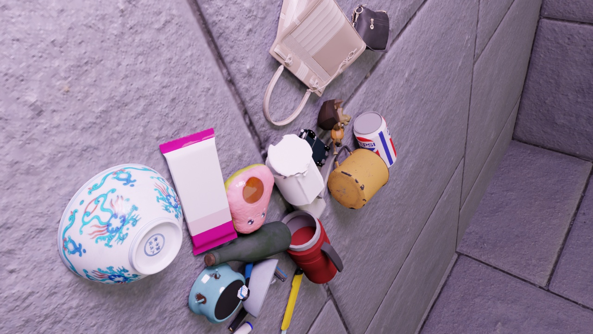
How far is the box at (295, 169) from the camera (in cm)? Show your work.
Edges: (281, 140), (311, 203)
True span parallel to the image plane ≈ 11.5 cm
Span in pixels = √((311 − 281)² + (203 − 140)²) = 70 px
Focal length ≈ 430 px
Depth = focal length × true span ÷ span in pixels = 430 × 11.5 ÷ 70 = 70.6 cm
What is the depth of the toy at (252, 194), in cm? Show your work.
Edges: (249, 165), (249, 233)
True span parallel to the image plane ≈ 10.4 cm
Span in pixels = 233 − 165 = 68 px
Depth = focal length × true span ÷ span in pixels = 430 × 10.4 ÷ 68 = 65.8 cm
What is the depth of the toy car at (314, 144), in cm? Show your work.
Edges: (301, 129), (324, 164)
True span parallel to the image plane ≈ 7.6 cm
Span in pixels = √((324 − 301)² + (164 − 129)²) = 42 px
Depth = focal length × true span ÷ span in pixels = 430 × 7.6 ÷ 42 = 77.8 cm
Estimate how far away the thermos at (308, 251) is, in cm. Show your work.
Edges: (290, 212), (328, 281)
True span parallel to the image plane ≈ 15.6 cm
Span in pixels = √((328 − 290)² + (281 − 212)²) = 79 px
Depth = focal length × true span ÷ span in pixels = 430 × 15.6 ÷ 79 = 84.9 cm
